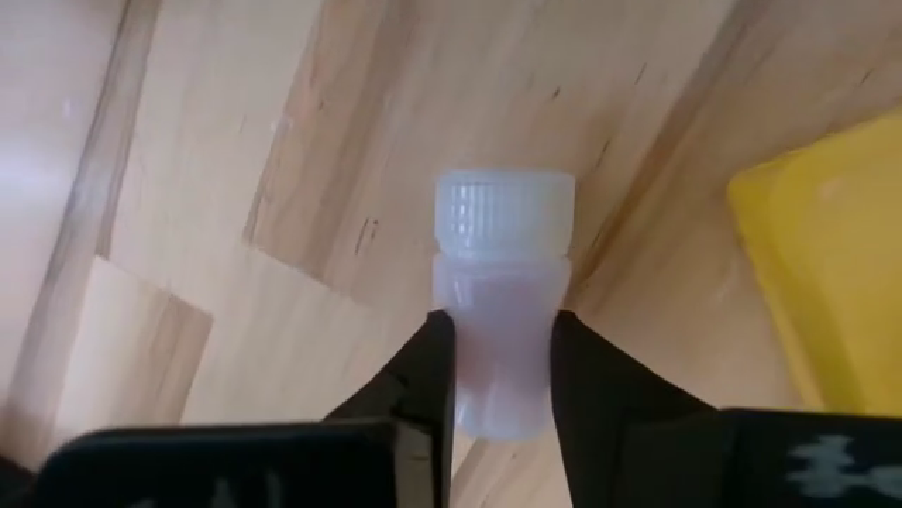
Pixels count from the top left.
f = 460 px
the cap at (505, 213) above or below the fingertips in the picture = above
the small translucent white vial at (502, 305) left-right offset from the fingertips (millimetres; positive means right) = 1
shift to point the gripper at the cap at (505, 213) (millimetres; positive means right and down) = 1, -29
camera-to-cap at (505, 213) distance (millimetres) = 105
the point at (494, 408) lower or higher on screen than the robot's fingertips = lower
